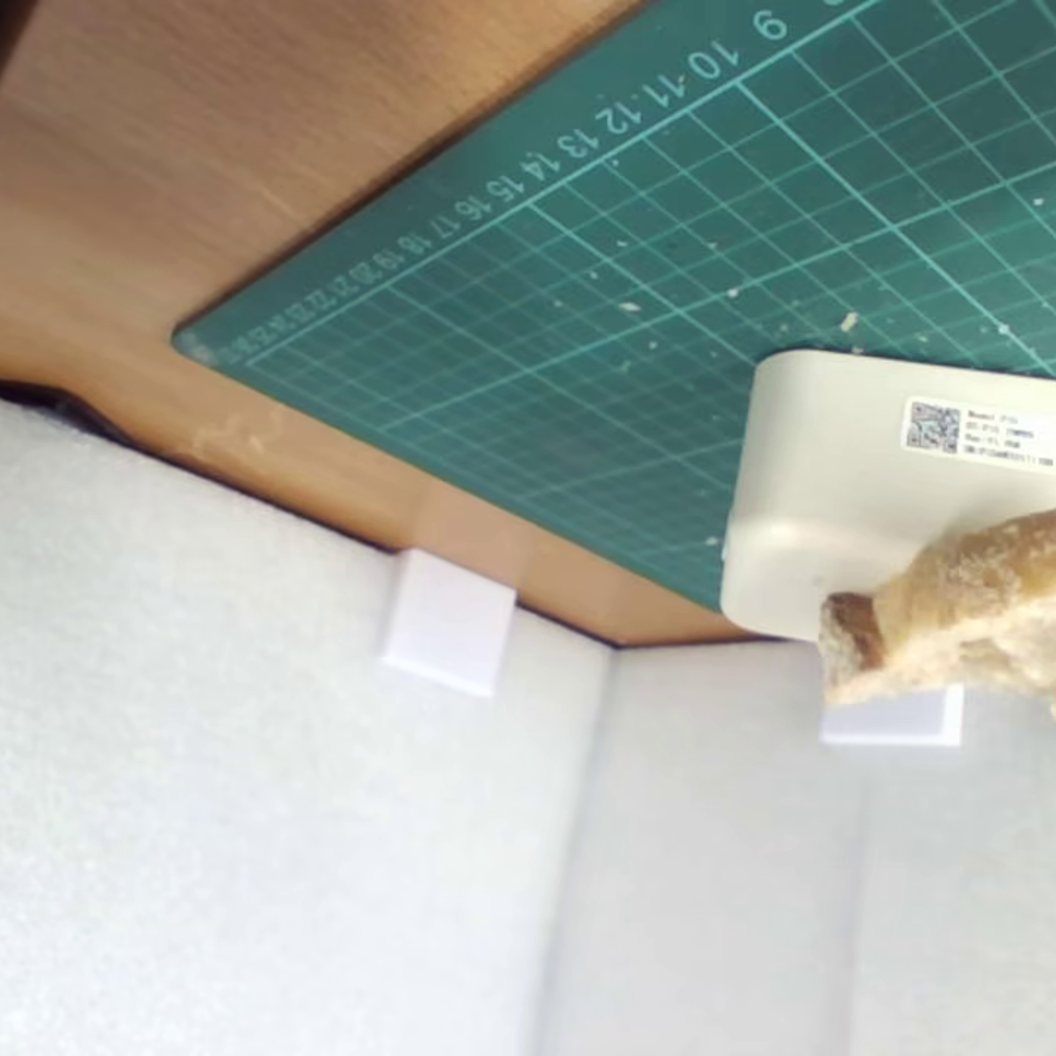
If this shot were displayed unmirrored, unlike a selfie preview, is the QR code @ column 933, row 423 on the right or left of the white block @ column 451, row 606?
right
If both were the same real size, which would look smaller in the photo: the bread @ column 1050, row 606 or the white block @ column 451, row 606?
the white block
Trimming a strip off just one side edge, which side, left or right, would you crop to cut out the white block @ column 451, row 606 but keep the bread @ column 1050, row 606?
left
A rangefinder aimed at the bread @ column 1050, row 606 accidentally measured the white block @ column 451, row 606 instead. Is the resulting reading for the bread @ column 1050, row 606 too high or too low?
too high
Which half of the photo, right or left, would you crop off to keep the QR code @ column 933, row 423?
left
